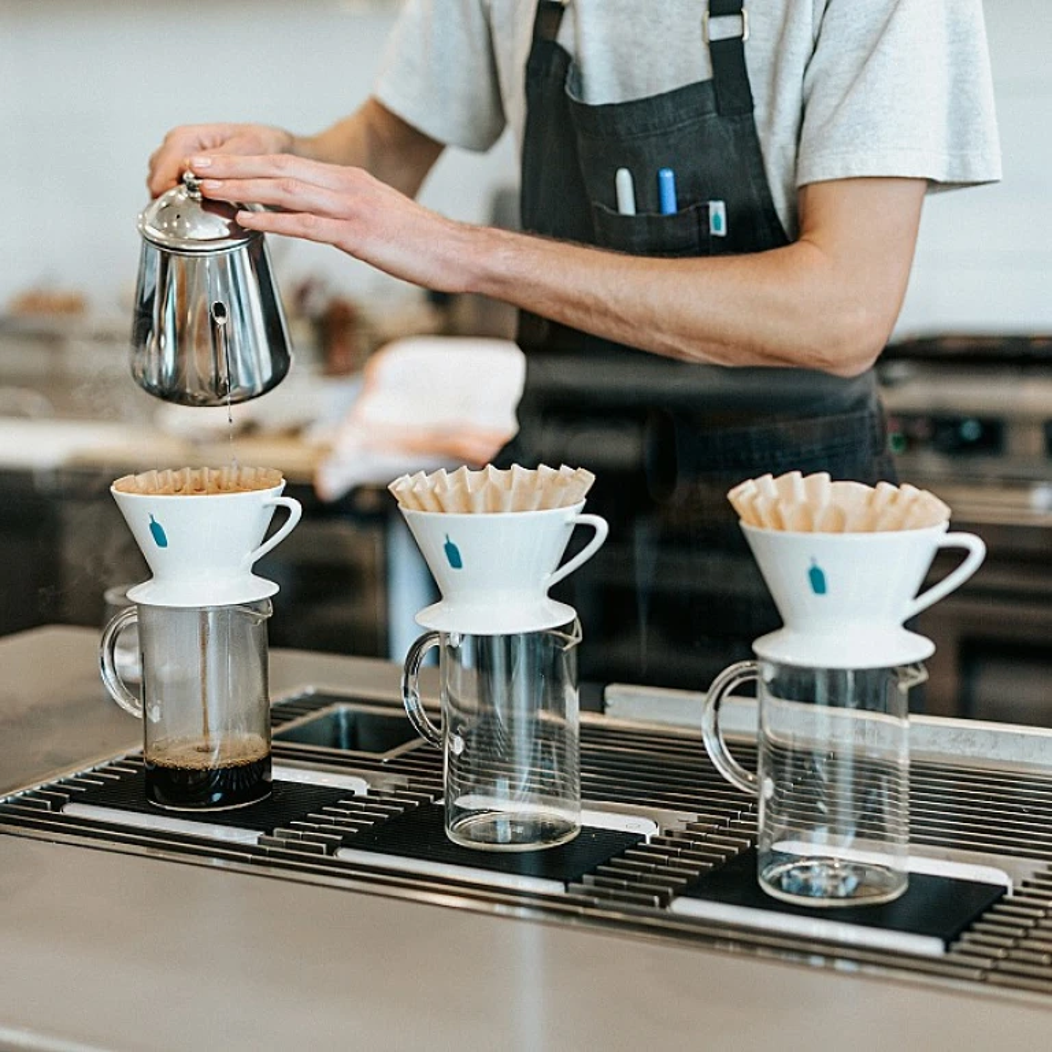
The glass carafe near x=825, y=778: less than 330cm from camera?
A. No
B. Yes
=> B. Yes
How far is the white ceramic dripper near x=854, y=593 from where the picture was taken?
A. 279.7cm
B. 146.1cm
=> B. 146.1cm
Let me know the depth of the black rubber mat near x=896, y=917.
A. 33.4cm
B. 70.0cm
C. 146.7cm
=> C. 146.7cm
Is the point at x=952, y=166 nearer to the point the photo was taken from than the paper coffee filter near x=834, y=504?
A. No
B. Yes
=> A. No
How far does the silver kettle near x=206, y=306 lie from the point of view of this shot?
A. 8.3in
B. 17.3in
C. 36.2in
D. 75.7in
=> D. 75.7in
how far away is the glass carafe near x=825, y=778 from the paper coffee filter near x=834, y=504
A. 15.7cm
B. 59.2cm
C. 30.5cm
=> A. 15.7cm
